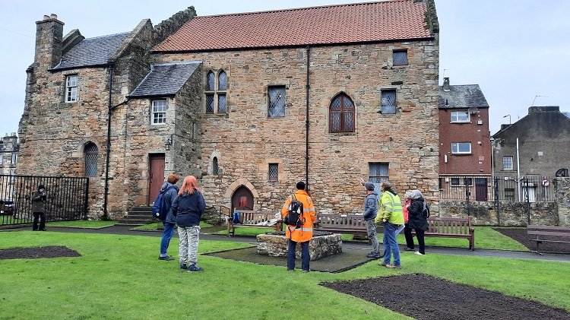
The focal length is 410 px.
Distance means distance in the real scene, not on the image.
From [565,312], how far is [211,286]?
17.1 ft

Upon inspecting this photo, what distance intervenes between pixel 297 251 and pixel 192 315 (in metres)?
4.55

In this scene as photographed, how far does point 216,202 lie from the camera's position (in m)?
20.4

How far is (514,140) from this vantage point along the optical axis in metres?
37.2

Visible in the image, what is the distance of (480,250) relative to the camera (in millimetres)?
11984

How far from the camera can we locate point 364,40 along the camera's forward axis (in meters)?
19.4

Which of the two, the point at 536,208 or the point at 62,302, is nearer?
the point at 62,302

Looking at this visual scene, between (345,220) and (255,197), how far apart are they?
6.65 metres

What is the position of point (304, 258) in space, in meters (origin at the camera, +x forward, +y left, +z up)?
(7.91, -0.38, -1.90)

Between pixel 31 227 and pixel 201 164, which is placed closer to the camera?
pixel 31 227

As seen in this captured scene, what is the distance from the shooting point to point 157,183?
19.2 metres

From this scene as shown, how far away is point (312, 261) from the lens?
9.16 metres

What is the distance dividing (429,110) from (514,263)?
10.1 meters

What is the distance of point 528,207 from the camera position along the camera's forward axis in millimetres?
19250

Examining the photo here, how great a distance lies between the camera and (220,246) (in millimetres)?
11359

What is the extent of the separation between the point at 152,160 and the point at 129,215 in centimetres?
273

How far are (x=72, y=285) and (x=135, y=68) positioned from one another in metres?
16.0

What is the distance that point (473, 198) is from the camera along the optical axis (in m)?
24.9

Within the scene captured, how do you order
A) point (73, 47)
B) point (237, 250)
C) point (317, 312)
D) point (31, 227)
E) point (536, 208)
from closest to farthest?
point (317, 312) → point (237, 250) → point (31, 227) → point (536, 208) → point (73, 47)

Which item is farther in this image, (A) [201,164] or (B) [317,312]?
(A) [201,164]

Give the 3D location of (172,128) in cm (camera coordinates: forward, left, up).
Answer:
(1852, 512, 145)

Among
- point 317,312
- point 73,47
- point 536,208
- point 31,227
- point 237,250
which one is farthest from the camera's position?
point 73,47

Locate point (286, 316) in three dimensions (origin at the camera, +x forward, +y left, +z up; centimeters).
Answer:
(513, -1, -197)
